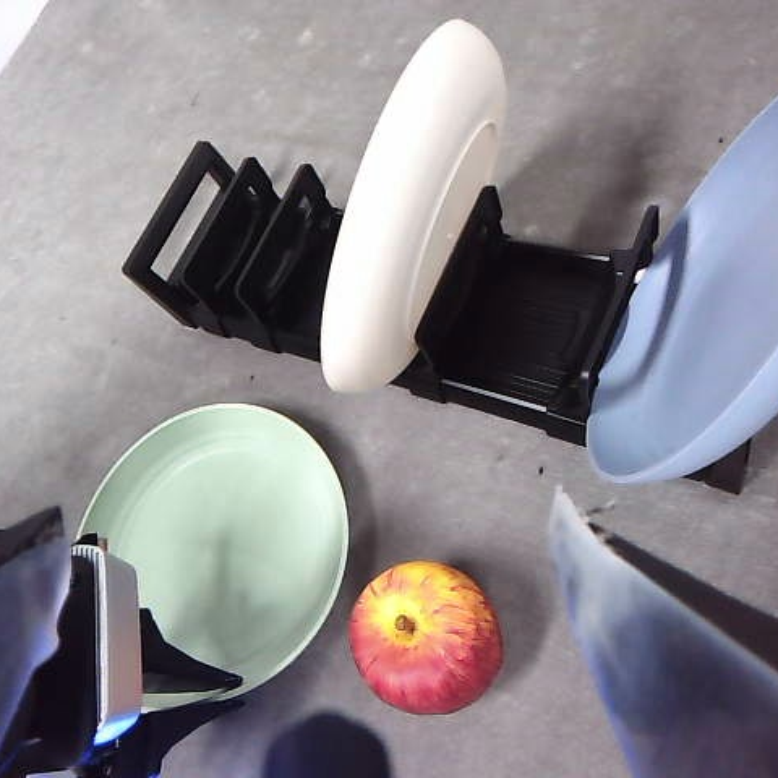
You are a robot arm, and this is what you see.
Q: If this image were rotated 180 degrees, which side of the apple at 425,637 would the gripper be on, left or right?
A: right
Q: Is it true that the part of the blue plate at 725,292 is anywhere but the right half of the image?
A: no
